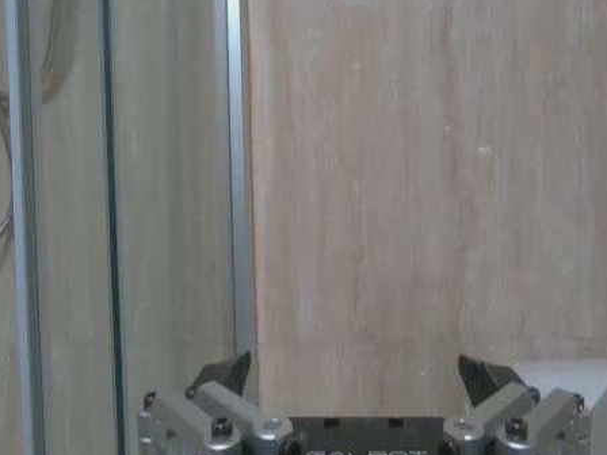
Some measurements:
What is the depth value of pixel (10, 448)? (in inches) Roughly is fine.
~33 inches.
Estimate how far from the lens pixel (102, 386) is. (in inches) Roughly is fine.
~17 inches.
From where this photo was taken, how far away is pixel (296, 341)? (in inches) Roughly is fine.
~31 inches.
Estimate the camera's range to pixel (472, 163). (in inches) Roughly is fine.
~29 inches.
